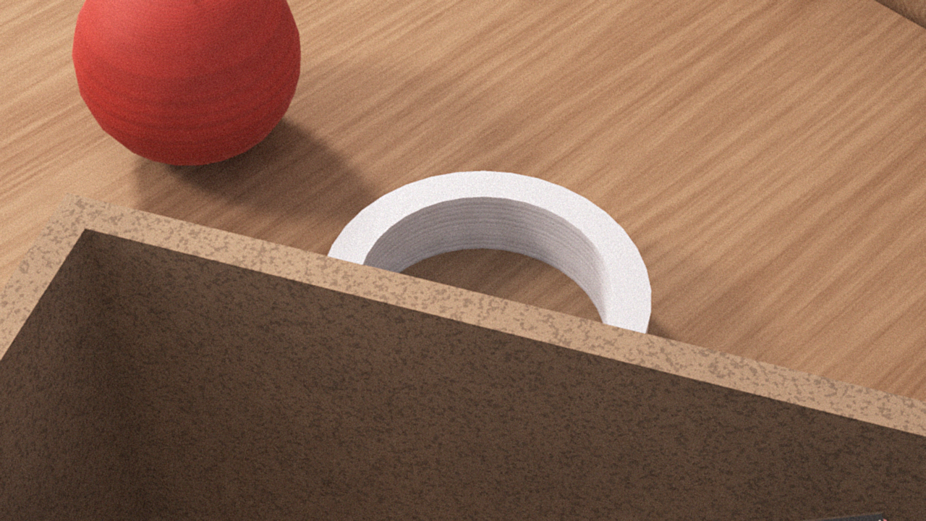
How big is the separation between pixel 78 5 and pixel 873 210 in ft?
0.975

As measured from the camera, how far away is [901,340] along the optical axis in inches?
19.66

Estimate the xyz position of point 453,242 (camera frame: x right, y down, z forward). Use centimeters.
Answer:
(-0.3, -0.6, 51.8)

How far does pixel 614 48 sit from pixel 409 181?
0.101 metres

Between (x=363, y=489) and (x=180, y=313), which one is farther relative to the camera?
(x=363, y=489)

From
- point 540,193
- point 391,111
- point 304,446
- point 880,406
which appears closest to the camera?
point 880,406

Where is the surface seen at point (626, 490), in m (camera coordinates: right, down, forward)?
(0.038, 0.053, 0.372)

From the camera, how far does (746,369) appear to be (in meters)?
0.338

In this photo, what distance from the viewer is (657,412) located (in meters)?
0.348

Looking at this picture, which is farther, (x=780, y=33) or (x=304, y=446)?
(x=780, y=33)

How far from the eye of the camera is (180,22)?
49.7 centimetres

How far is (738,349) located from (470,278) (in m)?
0.087

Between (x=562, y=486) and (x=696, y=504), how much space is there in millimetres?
32

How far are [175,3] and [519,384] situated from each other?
205mm

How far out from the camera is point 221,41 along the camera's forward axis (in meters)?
0.499

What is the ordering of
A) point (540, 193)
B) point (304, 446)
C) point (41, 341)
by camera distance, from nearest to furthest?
point (41, 341), point (304, 446), point (540, 193)

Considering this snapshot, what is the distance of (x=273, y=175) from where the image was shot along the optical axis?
0.543 meters

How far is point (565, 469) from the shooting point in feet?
1.225

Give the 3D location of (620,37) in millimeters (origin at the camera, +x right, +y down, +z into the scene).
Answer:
(58, -82, 594)

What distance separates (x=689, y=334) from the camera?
0.500 meters

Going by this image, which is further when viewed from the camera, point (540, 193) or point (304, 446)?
point (540, 193)

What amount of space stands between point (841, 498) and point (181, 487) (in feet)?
0.584

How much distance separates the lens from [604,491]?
0.375 meters
